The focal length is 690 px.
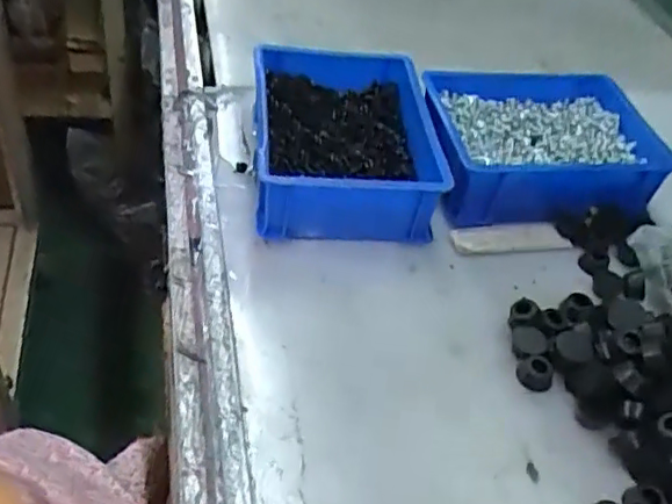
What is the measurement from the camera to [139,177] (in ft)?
4.645

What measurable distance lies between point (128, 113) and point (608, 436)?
3.754ft

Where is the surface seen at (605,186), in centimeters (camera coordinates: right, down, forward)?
(22.8, -5.5, 58.6)

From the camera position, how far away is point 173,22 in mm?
720

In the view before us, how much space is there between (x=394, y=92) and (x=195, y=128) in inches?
7.16

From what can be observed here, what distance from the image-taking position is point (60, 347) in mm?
1308

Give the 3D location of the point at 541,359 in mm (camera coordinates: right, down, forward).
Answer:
(142, 74, 480)

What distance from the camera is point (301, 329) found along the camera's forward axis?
489mm

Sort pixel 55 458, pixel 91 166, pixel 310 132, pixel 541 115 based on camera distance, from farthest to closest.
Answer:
pixel 91 166
pixel 541 115
pixel 310 132
pixel 55 458

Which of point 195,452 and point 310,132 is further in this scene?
point 310,132

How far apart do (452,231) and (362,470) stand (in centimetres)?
23.2

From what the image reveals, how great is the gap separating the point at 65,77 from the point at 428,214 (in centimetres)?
90.4

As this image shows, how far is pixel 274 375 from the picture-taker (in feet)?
1.490

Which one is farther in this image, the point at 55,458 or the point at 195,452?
the point at 55,458

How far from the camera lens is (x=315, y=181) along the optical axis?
50.5 cm

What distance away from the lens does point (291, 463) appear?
1.342 ft

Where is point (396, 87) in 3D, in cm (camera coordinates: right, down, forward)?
(5.4, -14.6, 61.5)

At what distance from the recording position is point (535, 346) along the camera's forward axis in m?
0.490

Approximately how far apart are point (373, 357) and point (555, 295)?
0.557ft

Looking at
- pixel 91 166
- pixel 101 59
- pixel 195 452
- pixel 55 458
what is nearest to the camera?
pixel 195 452

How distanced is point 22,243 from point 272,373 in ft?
3.376

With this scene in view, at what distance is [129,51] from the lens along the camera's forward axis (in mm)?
1256

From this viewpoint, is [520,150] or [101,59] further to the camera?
[101,59]
